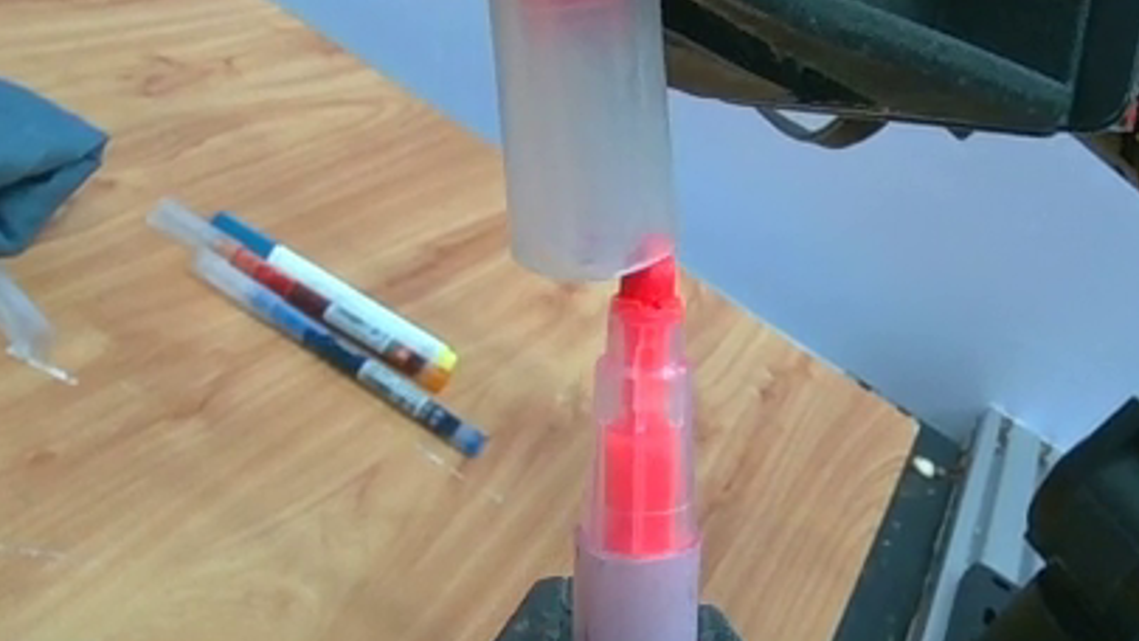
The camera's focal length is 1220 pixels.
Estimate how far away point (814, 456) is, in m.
0.634
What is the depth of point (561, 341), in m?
0.599
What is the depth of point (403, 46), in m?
0.835
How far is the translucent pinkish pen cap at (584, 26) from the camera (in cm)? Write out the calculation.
Actual size ≈ 1.2 cm
Edge pixels: (493, 36), (658, 19)
Size in pixels = √((658 - 493)² + (36 - 19)²) = 166 px
Distance from the camera = focal length · actual size / size in pixels = 1220 · 1.2 / 166 = 8.8 cm
